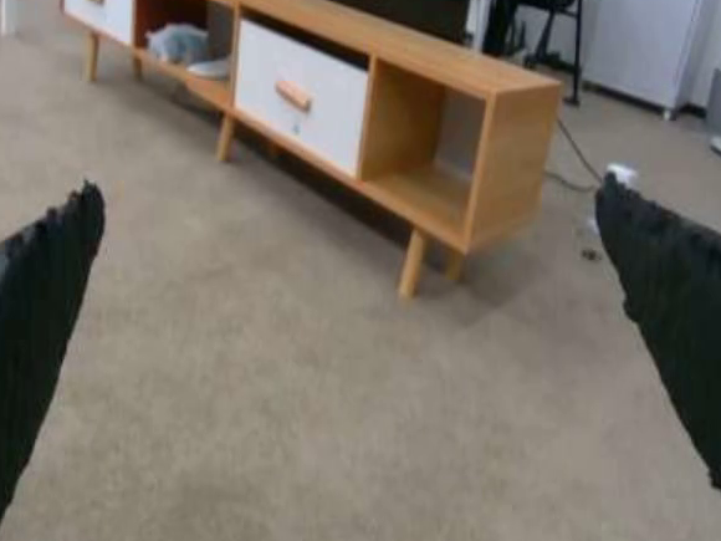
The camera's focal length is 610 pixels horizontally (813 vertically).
Does the camera see the spot at (610, 443) from a shorter distance than the spot at (167, 149)? Answer yes or no.
yes
I'd like to know the distance between the spot at (548, 387) and the spot at (170, 105).
approximately 1.45 m
From this vantage point, how far off is the spot at (548, 387)?
approximately 1.22 m
From where this photo was taken, how far away is the spot at (170, 105)?
approximately 2.06 m
What's the distance to the spot at (630, 127) from the camera position?
approximately 3.24 m
In the actual world, the spot at (167, 149) is how far from the spot at (286, 131)?
approximately 0.46 m
Quick one: depth of the spot at (286, 131)?
approximately 1.51 m
